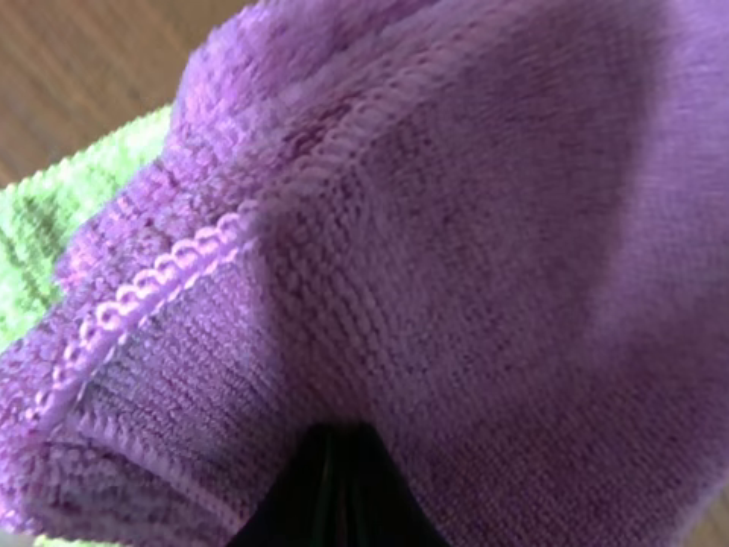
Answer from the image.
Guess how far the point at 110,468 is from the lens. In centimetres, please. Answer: ~7.6cm.
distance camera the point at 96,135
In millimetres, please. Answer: ~137mm.
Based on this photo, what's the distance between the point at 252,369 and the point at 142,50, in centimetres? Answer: ~11.1cm.
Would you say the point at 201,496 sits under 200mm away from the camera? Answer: Yes.
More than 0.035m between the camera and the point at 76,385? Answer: Yes.
